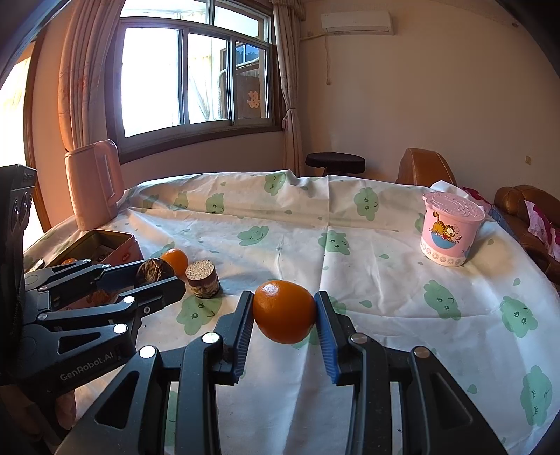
Need to know the nearer one: the point at (167, 349) or the point at (232, 326).
(a) the point at (167, 349)
(b) the point at (232, 326)

b

Judge whether the point at (175, 155) lies more than 3 metres away from the camera.
(a) Yes
(b) No

b

If I'm looking through this camera, how far away is the point at (360, 114)?
(a) 2.86 metres
(b) 1.94 metres
(c) 4.21 metres

b

How far back from the lens is the point at (427, 157)?
(a) 1.04 metres
(b) 3.79 metres
(c) 0.54 metres
(d) 1.98 metres

a

Is the point at (180, 164) or is the point at (326, 131) the farther one from the camera?
(a) the point at (326, 131)
(b) the point at (180, 164)

a

Now find how far the point at (180, 164) is from the point at (232, 326).
(a) 1.52 metres
(b) 0.77 metres

a

